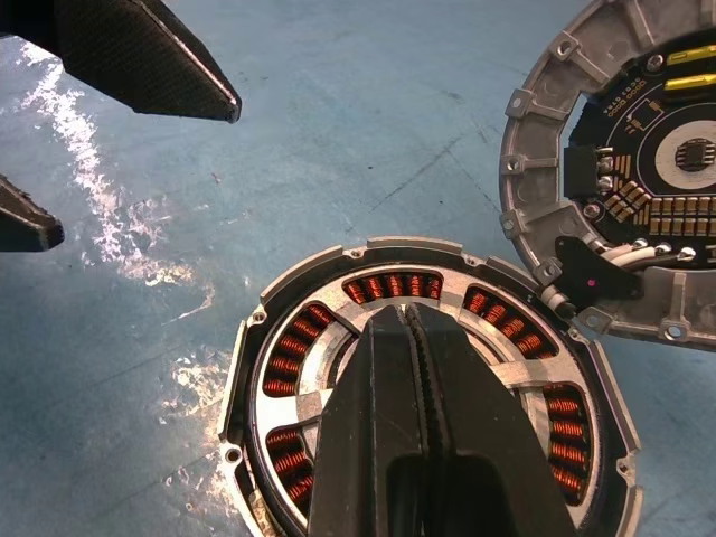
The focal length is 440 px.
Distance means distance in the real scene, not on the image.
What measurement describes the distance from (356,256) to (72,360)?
9.1cm

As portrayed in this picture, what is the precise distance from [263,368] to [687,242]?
104 millimetres

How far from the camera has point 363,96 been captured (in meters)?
0.24

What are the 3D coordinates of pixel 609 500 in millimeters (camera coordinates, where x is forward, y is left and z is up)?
(91, -53, -48)

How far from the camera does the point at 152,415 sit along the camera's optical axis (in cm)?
12.4

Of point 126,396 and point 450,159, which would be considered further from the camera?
point 450,159

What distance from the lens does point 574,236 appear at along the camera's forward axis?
0.12 m

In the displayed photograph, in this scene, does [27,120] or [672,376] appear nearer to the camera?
[672,376]

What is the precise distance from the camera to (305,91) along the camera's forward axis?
24.0 centimetres

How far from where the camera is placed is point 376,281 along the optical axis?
0.12 meters

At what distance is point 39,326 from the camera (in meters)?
0.14

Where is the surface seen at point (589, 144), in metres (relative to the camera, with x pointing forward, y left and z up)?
(0.114, -0.061, 0.032)

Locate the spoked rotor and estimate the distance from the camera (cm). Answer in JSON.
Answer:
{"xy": [337, 337], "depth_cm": 11.2}

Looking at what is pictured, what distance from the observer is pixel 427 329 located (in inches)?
3.36

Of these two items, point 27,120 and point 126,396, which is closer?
point 126,396

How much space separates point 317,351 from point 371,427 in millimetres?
48

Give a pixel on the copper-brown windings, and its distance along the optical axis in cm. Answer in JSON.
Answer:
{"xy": [392, 286], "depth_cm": 12.5}

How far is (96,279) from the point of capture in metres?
0.15

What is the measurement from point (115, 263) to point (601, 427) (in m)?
0.16
